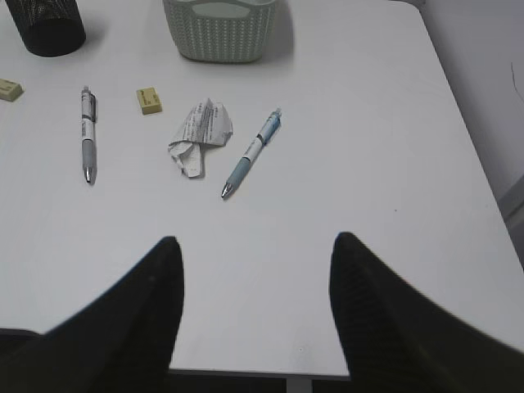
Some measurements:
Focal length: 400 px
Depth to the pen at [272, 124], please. 464 millimeters
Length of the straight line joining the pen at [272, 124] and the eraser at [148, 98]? 148 millimeters
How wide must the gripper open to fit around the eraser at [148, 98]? 22 millimeters
